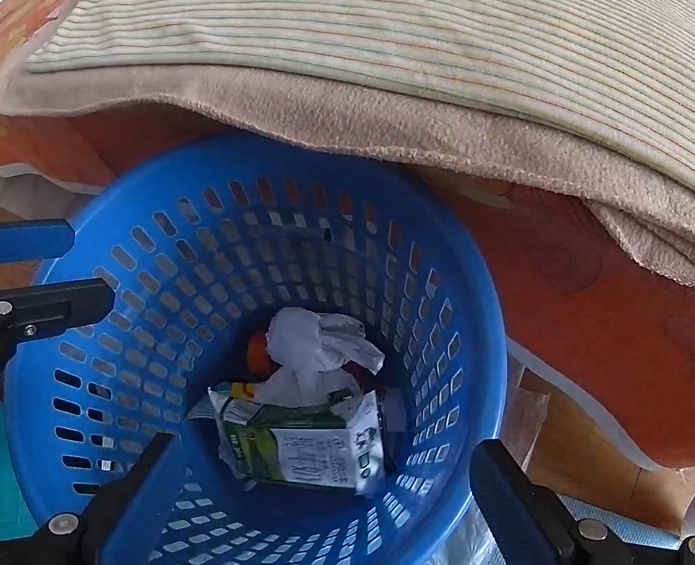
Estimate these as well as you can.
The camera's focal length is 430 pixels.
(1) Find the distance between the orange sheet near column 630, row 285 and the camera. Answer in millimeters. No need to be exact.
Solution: Depth: 162 mm.
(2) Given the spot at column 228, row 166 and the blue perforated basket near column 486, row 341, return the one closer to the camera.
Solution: The blue perforated basket near column 486, row 341 is closer.
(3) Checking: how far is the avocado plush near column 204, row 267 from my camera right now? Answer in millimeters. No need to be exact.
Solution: I can't tell, because I don't see any avocado plush.
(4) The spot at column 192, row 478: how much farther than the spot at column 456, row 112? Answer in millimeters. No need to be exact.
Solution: 169 mm, approximately.
